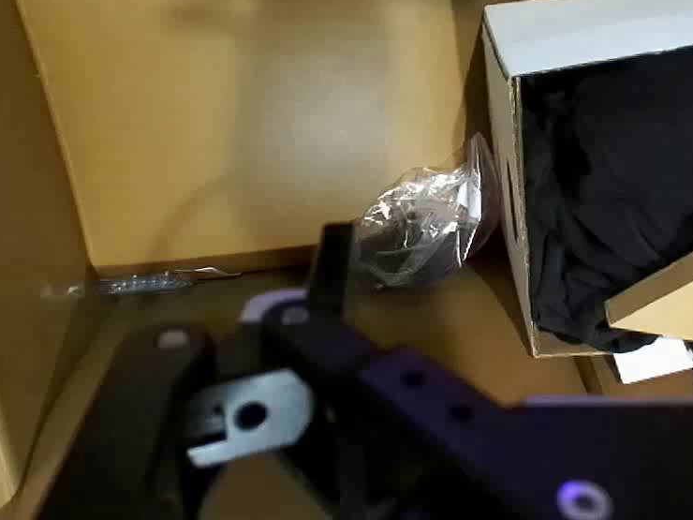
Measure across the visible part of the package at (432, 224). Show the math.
Physical size ~ 13.8 cm
Edges: (405, 173), (456, 268)
Size in the image = sqrt((456 - 405)**2 + (268 - 173)**2) = 108 px
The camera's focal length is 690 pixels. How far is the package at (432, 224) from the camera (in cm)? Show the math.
Depth = focal length * physical size / size in the image = 690 * 13.8 / 108 = 88.2 cm
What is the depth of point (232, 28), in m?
0.798
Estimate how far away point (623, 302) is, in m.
0.627
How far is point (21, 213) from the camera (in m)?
0.736
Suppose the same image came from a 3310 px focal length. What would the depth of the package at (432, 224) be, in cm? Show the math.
Depth = focal length * physical size / size in the image = 3310 * 13.8 / 108 = 422.9 cm
